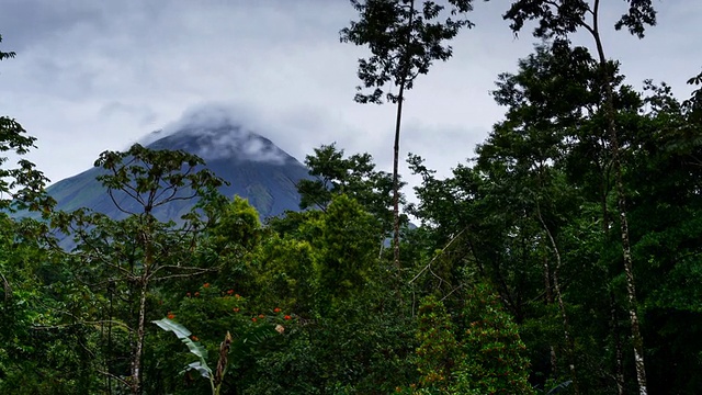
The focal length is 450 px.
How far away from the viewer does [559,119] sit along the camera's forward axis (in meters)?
14.1

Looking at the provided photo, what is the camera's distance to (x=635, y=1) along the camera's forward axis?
36.7 feet

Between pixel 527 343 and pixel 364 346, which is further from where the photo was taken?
pixel 527 343

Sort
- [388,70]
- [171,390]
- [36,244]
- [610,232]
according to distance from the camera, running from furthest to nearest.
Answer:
[388,70] > [171,390] > [610,232] > [36,244]

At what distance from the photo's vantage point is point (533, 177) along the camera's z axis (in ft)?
52.0

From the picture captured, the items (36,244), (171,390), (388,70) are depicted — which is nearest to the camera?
(36,244)

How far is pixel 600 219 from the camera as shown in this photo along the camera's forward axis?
15.7 meters

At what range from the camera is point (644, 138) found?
10578 mm

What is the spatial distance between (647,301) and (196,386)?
11.0 meters

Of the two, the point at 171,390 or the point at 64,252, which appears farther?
the point at 171,390

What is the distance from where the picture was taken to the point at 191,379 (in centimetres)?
1223

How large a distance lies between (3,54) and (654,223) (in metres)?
15.6

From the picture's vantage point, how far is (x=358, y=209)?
62.5 feet

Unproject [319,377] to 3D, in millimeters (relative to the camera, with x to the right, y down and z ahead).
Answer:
(-642, 3706, 9320)

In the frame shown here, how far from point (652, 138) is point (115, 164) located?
37.8 ft

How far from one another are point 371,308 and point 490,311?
2.99 m

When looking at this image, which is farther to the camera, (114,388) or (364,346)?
(114,388)

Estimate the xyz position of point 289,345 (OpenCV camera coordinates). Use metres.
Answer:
(-1.44, 3.43, 10.56)

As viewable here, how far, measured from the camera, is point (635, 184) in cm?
1101

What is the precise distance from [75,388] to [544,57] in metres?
20.0

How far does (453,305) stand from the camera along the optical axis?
17.5 m

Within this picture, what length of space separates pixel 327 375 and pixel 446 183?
11.6 metres

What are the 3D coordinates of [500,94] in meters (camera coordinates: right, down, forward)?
(7.57, -5.19, 22.95)
